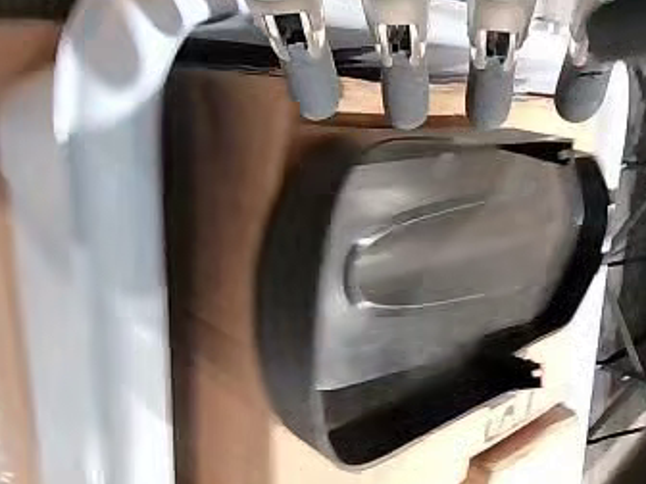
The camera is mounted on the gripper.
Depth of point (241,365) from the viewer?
about 24.2 centimeters

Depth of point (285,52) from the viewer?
about 13.5 centimeters

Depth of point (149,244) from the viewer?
about 20.3 centimeters

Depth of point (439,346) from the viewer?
about 29.5 centimeters

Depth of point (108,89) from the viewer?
about 18.4 centimeters

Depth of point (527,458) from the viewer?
about 43.7 centimeters

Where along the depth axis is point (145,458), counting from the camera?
about 21.9 centimeters

